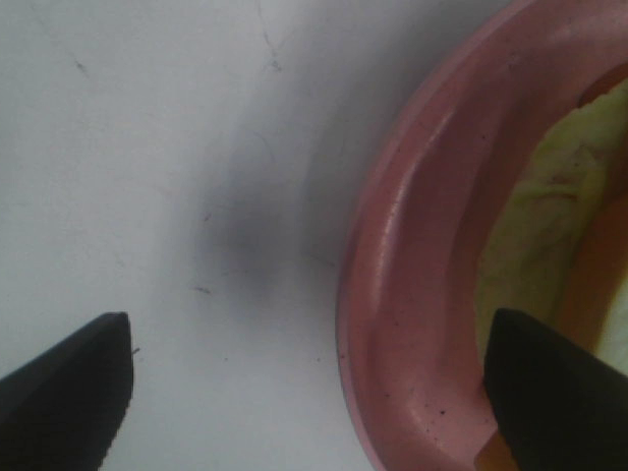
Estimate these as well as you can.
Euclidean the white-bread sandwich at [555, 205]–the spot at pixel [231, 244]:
101 mm
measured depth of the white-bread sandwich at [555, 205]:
151 mm
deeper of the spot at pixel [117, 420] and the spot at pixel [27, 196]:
The spot at pixel [27, 196]
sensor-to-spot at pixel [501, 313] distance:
116 mm
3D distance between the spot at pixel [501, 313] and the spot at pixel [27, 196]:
143 mm
